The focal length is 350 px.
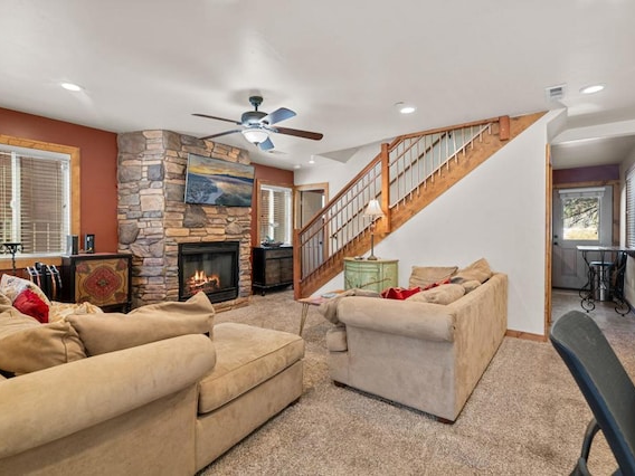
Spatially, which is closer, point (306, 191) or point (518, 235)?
point (518, 235)

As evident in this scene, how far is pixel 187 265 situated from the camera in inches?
192

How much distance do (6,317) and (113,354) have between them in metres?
0.57

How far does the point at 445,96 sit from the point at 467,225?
1.60 meters

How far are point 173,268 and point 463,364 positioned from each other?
374cm

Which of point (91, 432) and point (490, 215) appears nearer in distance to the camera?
point (91, 432)

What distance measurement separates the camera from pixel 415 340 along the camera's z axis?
7.22 ft

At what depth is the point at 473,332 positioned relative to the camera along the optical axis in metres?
2.44

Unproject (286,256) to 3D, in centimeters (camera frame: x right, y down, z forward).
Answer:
(-60, 36, 676)

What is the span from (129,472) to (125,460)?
0.05 m

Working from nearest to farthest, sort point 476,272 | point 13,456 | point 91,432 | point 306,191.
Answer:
point 13,456
point 91,432
point 476,272
point 306,191

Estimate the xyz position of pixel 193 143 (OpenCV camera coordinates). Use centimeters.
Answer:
(-173, -132, 487)

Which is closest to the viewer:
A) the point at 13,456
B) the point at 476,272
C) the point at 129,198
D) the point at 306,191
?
the point at 13,456

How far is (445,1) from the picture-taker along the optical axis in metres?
2.05

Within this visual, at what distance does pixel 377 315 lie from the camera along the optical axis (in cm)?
226

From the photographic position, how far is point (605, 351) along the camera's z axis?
43.3 inches

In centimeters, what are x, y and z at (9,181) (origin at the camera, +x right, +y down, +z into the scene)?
(-351, -64, 391)

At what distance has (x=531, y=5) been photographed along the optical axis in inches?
81.6

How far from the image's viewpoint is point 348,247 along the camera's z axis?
17.7 feet

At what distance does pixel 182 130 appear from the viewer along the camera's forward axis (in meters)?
4.55

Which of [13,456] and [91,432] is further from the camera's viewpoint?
[91,432]

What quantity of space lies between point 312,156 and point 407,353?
467cm

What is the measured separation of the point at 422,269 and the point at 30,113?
4885 millimetres
